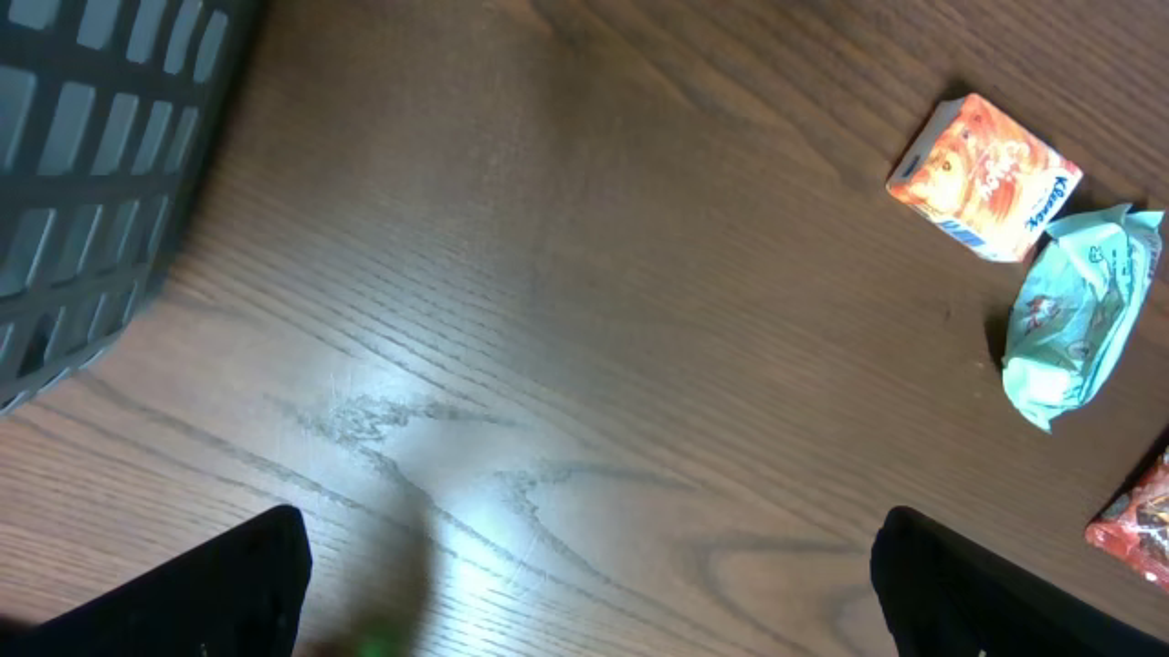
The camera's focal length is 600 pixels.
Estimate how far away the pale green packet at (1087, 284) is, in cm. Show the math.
Real span ≈ 12.2 cm
Opposite edges: (1028, 418), (1122, 205)
Span in pixels = √((1122 - 1028)² + (418 - 205)²) = 233 px
Depth = focal length · real span / span in pixels = 600 · 12.2 / 233 = 31.4 cm
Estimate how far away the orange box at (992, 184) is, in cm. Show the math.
Real span ≈ 7.4 cm
Opposite edges: (920, 135), (1047, 222)
Span in pixels = √((1047 - 920)² + (222 - 135)²) = 154 px
Depth = focal length · real span / span in pixels = 600 · 7.4 / 154 = 28.8 cm
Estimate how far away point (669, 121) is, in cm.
28.5
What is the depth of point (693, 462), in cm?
32.8
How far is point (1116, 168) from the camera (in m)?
0.32
